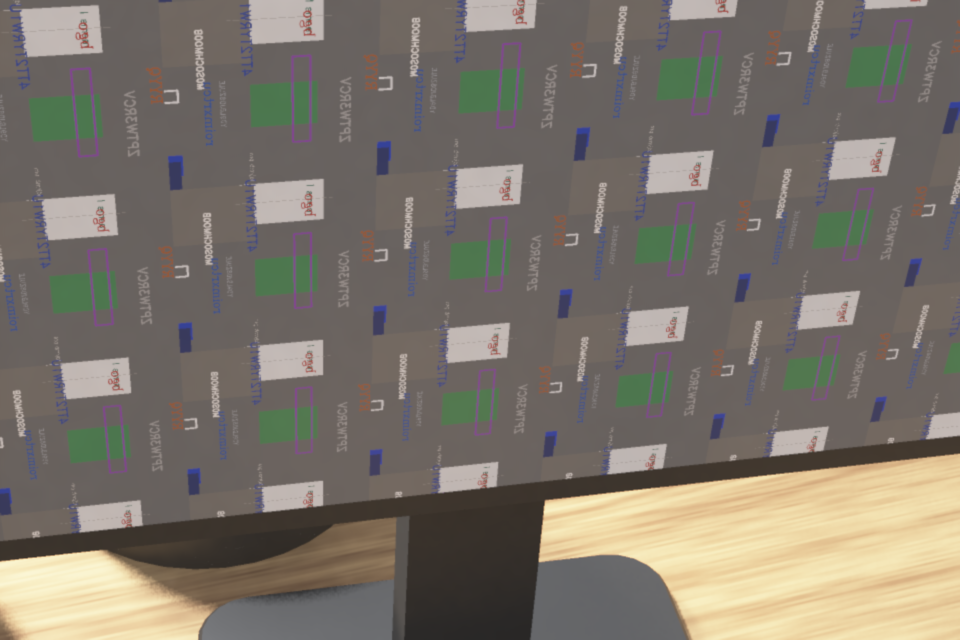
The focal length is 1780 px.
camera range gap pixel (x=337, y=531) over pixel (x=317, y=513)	19.5 centimeters
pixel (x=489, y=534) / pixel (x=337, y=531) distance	17.1 centimeters
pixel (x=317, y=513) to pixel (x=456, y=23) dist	21.0 centimeters
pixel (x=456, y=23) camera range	55.6 centimeters
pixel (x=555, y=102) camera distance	58.2 centimeters
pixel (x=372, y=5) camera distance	54.6 centimeters
